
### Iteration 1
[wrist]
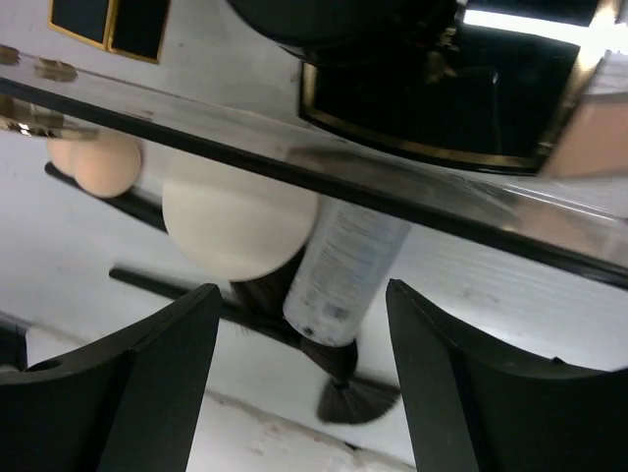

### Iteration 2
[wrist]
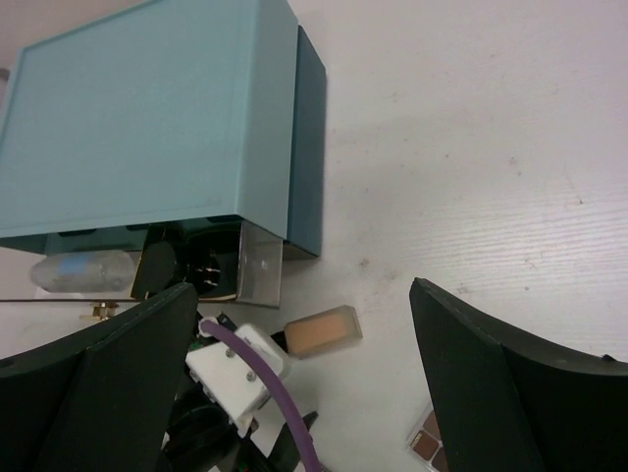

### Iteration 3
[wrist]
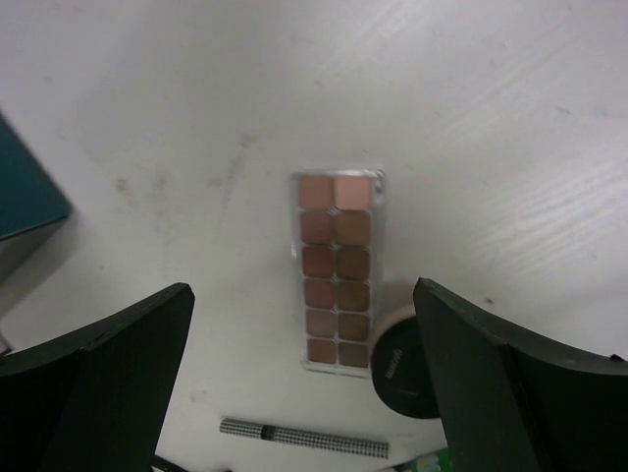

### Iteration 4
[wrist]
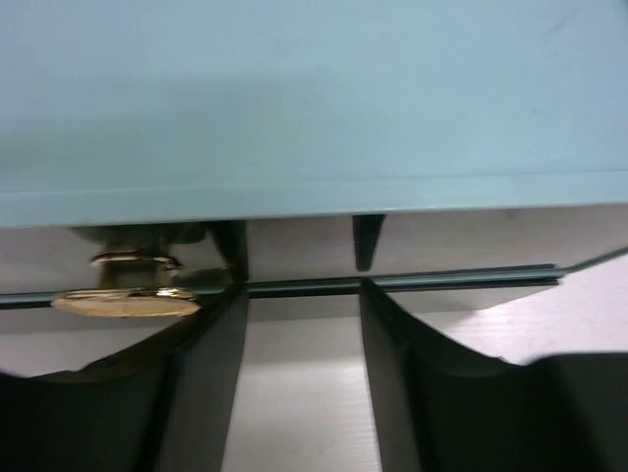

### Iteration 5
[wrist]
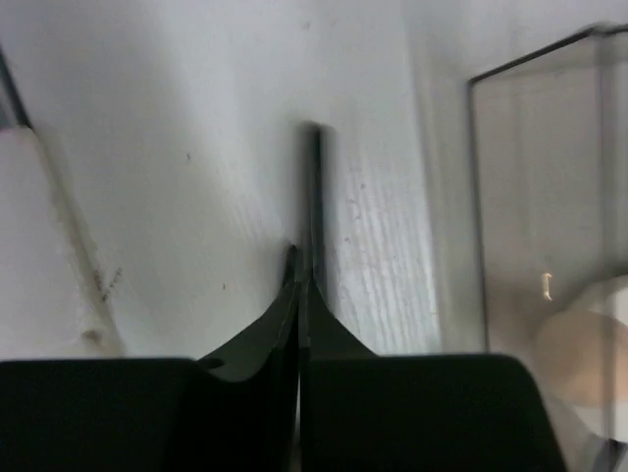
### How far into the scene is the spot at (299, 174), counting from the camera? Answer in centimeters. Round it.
17 cm.

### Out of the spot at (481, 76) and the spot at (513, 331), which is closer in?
The spot at (481, 76).

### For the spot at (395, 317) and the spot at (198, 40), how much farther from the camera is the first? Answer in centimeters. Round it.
4 cm.

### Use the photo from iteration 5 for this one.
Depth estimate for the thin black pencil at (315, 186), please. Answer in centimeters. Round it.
17 cm.

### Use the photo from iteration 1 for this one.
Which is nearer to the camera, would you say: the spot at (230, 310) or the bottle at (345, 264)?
The bottle at (345, 264).

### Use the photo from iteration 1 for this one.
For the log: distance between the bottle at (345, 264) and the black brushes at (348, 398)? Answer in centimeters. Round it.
10 cm.

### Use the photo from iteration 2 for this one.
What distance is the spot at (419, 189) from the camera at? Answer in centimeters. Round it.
39 cm.

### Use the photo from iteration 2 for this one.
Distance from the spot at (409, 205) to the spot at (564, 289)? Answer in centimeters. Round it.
15 cm.

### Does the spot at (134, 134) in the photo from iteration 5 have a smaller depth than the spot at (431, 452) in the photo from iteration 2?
Yes.

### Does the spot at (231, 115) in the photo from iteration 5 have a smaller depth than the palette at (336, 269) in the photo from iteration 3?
Yes.

